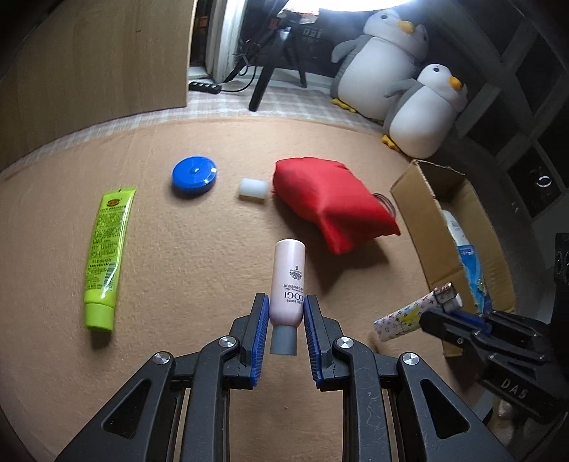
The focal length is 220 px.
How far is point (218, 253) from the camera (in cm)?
19.3
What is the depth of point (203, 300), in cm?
17.1
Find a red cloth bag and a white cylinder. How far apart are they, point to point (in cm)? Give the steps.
Red cloth bag: pixel (320, 189), depth ≈ 19.0 cm
White cylinder: pixel (249, 188), depth ≈ 22.0 cm
Gap in the image plane ≈ 6.9 cm
Depth gap = 22.0 − 19.0 = 3.0 cm
Total distance = √(gap in the image plane² + depth gap²) = √(6.9² + 3.0²) = 7.5 cm
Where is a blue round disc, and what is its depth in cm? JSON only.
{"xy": [194, 173], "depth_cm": 20.9}
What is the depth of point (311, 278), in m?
0.203
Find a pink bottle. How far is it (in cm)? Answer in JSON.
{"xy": [287, 289], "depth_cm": 12.3}
